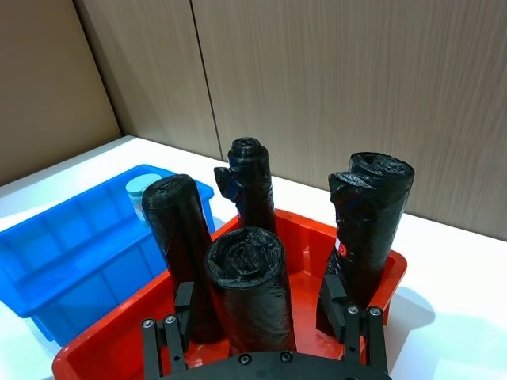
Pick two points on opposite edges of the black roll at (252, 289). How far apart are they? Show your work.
Physical size ≈ 3.4 cm
Edge pixels: (222, 294), (288, 285)
Apparent size = √((288 − 222)² + (294 − 285)²) = 67 px
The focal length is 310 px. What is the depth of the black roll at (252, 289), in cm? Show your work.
Depth = focal length × physical size ÷ apparent size = 310 × 3.4 ÷ 67 = 15.7 cm
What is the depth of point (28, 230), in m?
0.406
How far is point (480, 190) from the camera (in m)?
0.359
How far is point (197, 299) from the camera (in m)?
0.269
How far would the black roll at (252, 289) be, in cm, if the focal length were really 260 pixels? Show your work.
Depth = focal length × physical size ÷ apparent size = 260 × 3.4 ÷ 67 = 13.2 cm
